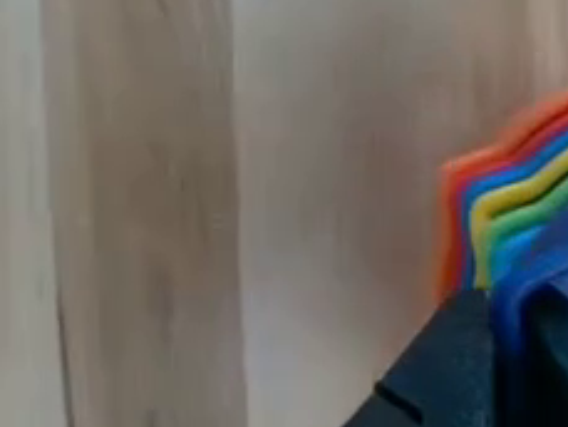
Q1. From this vantage point, how far off is the point at (45, 93) in cm? Number only.
A1. 20.0

Q2. depth of the point at (499, 179)
Measure in cm. Number only.
A2. 13.4

Q3. Depth of the point at (455, 371) from the viewer in cm? Number only.
A3. 7.7

Q4. does the point at (333, 11) sit further than 30 centimeters away from the lens
Return a boolean.
A4. false

Q5. Between the point at (323, 199) and the point at (45, 93), how far is it in cm? Number only.
A5. 6.9

Q6. distance from the point at (107, 93) to the point at (455, 371) in cm? Number only.
A6. 14.1

Q7. the depth at the point at (107, 93) in cm? Number only.
A7. 19.8

Q8. the depth at the point at (26, 90) in cm? Number only.
A8. 20.0

